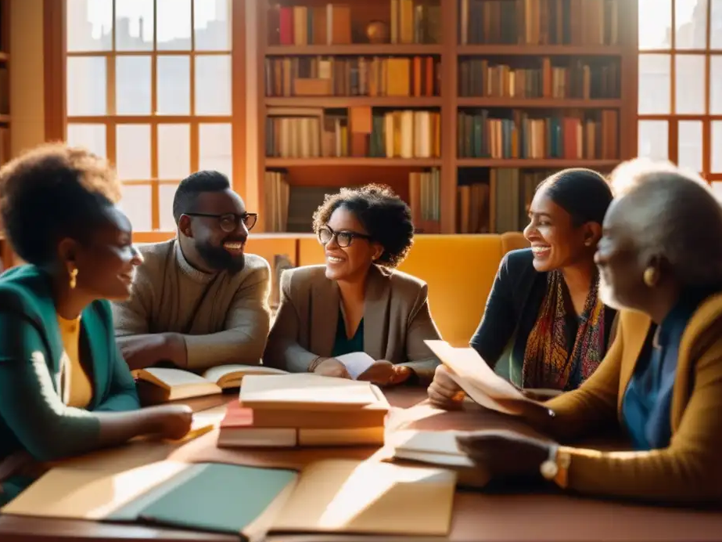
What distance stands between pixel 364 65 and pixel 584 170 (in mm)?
2852

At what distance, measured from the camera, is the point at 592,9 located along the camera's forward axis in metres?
5.16

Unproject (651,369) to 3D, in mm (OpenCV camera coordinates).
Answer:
(492, 166, 1509)

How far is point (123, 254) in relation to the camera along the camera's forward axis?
5.38 feet

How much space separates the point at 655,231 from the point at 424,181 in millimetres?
3901

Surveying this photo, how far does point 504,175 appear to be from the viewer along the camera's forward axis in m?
5.23

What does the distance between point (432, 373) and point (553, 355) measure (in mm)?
357

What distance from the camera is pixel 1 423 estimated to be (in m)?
1.52

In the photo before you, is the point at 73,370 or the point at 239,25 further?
the point at 239,25

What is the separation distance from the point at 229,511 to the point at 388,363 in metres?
0.99

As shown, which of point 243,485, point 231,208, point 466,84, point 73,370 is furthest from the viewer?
point 466,84

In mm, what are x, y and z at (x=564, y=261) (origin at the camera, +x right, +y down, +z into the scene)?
(540, -26, 2361)

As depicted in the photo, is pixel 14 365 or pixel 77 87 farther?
pixel 77 87

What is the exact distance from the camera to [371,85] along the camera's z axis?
5.16 m

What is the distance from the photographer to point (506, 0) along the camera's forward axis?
5278 millimetres

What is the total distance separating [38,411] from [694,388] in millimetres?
1029

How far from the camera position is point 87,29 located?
5.44 m

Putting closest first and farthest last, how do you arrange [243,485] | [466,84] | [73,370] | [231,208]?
[243,485], [73,370], [231,208], [466,84]

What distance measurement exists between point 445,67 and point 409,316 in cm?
282

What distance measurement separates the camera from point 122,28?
5437mm

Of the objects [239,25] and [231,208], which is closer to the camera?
[231,208]

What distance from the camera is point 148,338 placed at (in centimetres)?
230

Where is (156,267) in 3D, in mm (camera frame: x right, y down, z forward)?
(-593, -10, 2574)
